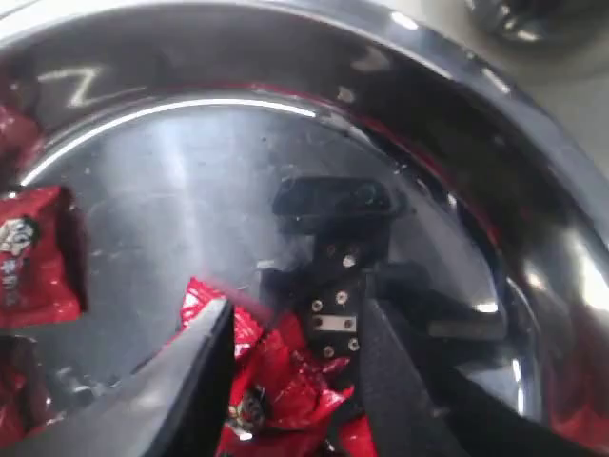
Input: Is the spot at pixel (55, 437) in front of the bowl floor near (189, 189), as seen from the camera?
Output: yes
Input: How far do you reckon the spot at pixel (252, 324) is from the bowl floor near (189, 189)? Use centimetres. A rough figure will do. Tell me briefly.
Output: Just about 5 centimeters.
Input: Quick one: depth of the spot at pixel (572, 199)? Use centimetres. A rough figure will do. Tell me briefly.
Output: Maybe 11 centimeters.
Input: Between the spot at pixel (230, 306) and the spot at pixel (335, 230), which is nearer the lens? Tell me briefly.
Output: Pretty sure it's the spot at pixel (230, 306).
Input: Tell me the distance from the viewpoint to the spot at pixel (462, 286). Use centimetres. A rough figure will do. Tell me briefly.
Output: It's 14 centimeters away.
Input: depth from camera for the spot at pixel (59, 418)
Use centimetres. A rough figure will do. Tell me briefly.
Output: 15 centimeters from the camera.
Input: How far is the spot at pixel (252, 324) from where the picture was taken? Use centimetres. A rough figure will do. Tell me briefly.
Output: The depth is 14 centimeters.
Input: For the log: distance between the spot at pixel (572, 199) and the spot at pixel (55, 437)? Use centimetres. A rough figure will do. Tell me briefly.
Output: Somewhere around 11 centimeters.
